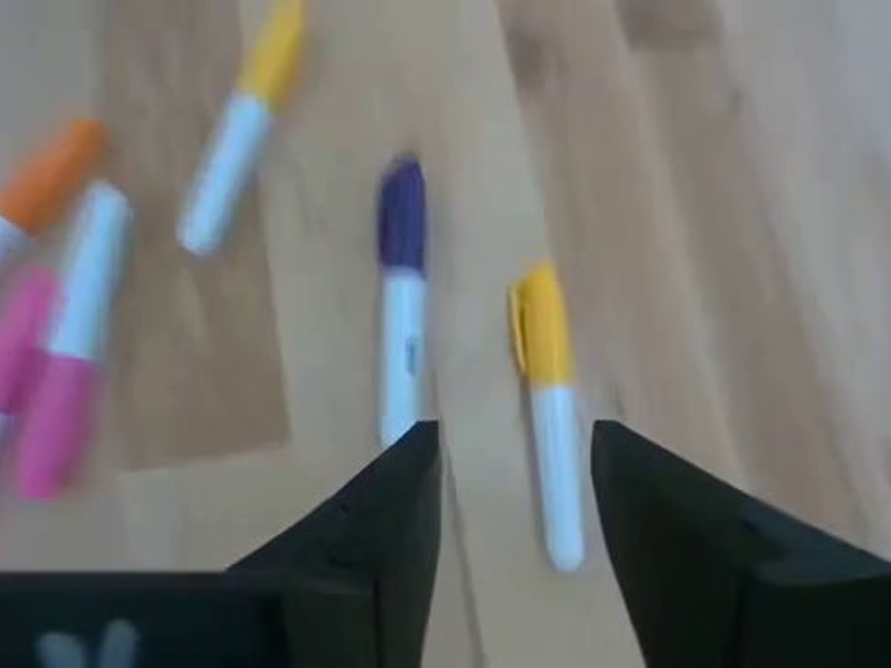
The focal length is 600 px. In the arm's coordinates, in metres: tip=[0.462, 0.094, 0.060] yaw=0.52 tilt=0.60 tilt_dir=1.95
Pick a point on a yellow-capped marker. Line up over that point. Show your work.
Yellow-capped marker: pixel (548, 418)
Going straight down, the gripper lands at: (473, 455)
Gap right in the picture ≈ 0.021 m
Gap up in the picture ≈ 0.010 m
Picture right, in the arm's axes = (cos(yaw), sin(yaw)) = (cos(0.52), sin(0.52)) = (0.868, 0.497)
Picture up, in the arm's axes = (-sin(yaw), cos(yaw)) = (-0.497, 0.868)
Move = gap right * picture right + gap up * picture up = 0.021 * (0.868, 0.497) + 0.010 * (-0.497, 0.868) = (0.013, 0.019) m
Target = tip + move = (0.462, 0.094) + (0.013, 0.019) = (0.475, 0.113) m
Length of the move = sqrt(0.013^2 + 0.019^2) = 0.023 m
Already lined up (within 0.02 m)? 0.023 >= 0.02, so no
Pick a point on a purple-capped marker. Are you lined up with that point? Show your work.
Purple-capped marker: pixel (401, 318)
Going straight down, the gripper lands at: (473, 455)
Gap right in the picture ≈ -0.022 m
Gap up in the picture ≈ 0.038 m
Picture right, in the arm's axes = (cos(yaw), sin(yaw)) = (cos(0.52), sin(0.52)) = (0.868, 0.497)
Picture up, in the arm's axes = (-sin(yaw), cos(yaw)) = (-0.497, 0.868)
Move = gap right * picture right + gap up * picture up = -0.022 * (0.868, 0.497) + 0.038 * (-0.497, 0.868) = (-0.038, 0.022) m
Target = tip + move = (0.462, 0.094) + (-0.038, 0.022) = (0.424, 0.116) m
Length of the move = sqrt((-0.038)^2 + 0.022^2) = 0.044 m
Lined up (within 0.02 m)? 0.044 >= 0.02, so no
